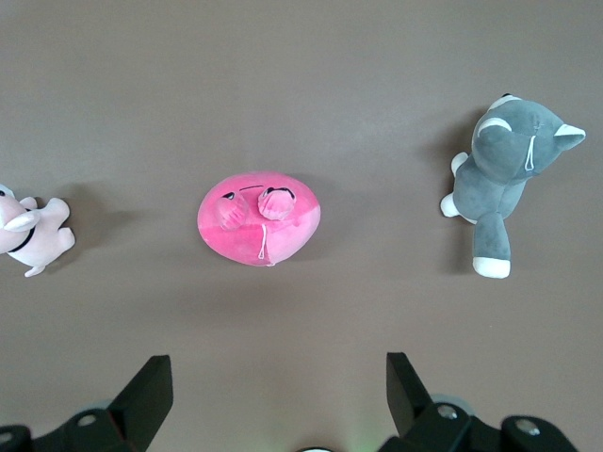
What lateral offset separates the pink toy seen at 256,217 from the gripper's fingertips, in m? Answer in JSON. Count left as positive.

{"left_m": 0.050}

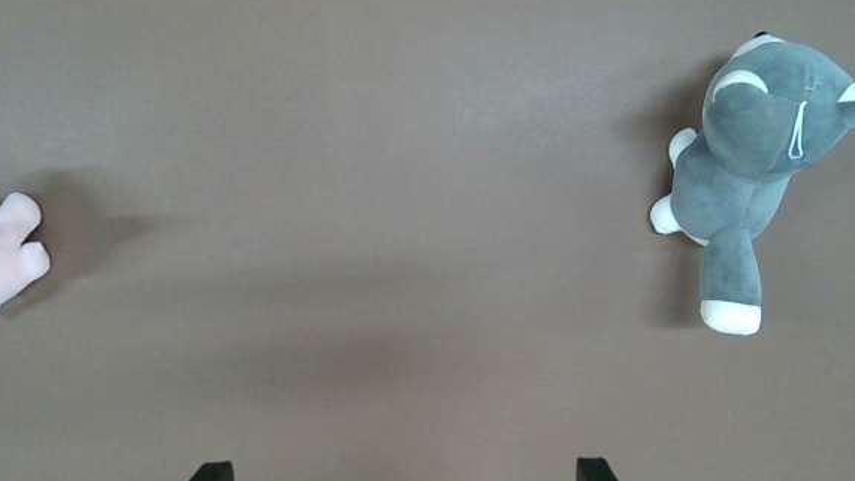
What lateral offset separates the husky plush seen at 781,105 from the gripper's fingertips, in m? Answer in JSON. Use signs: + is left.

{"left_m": -0.285}

